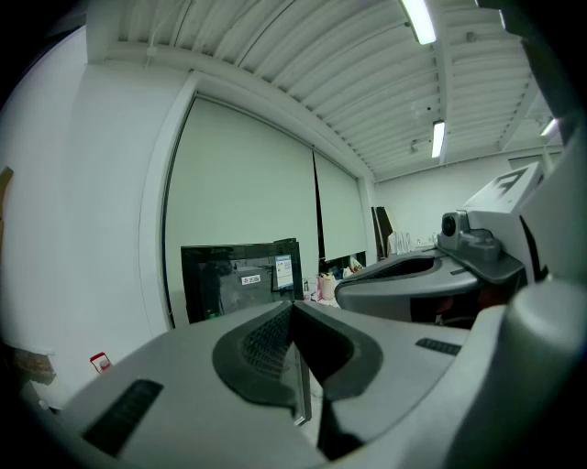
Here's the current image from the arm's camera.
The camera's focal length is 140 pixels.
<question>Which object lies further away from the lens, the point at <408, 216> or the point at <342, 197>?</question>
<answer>the point at <408, 216></answer>
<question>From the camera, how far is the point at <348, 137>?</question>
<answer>2.15 m</answer>
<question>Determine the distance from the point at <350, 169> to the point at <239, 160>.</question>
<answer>2.51 m</answer>
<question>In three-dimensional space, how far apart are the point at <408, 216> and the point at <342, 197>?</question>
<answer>2.25 m</answer>
